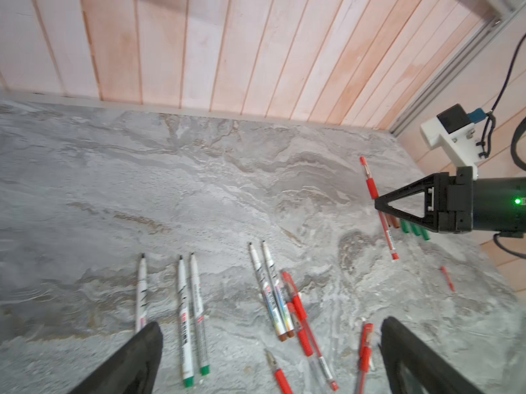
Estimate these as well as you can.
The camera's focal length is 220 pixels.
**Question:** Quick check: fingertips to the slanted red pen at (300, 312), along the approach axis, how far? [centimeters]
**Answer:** 14.8 centimeters.

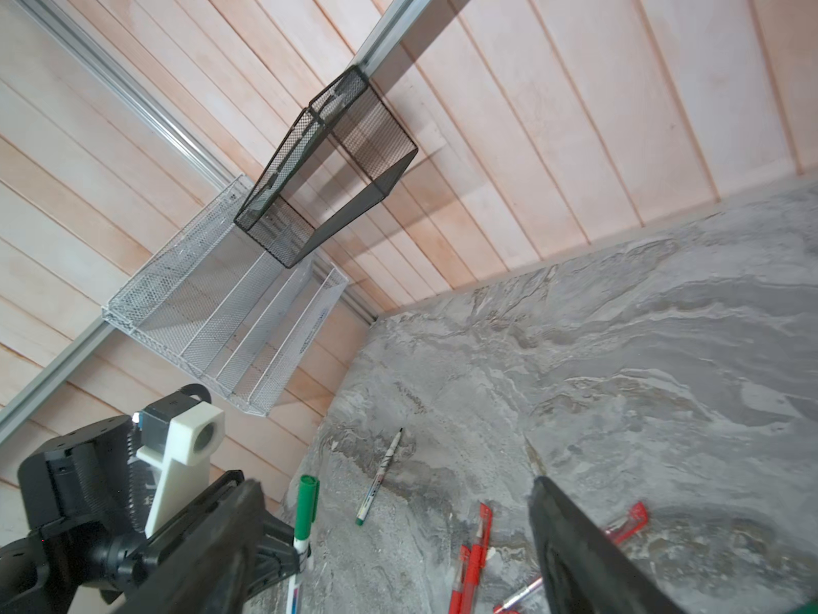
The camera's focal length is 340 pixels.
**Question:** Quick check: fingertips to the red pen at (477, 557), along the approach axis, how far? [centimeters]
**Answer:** 13.3 centimeters.

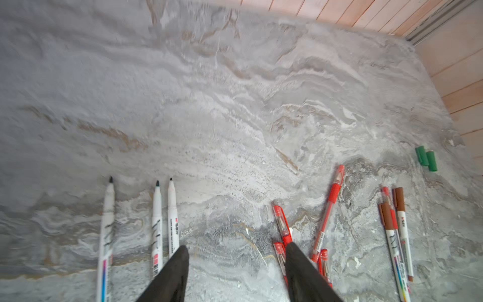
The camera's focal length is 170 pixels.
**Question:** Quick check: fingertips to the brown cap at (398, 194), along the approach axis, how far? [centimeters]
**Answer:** 17.9 centimeters.

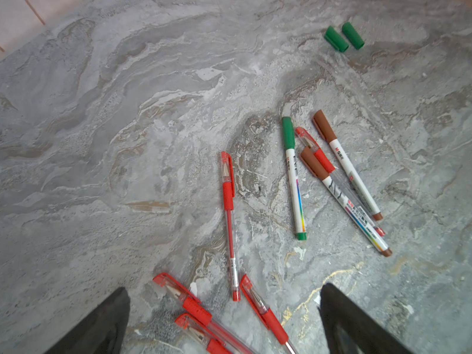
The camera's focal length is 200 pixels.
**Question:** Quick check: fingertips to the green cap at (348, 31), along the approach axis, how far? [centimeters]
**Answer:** 29.8 centimeters.

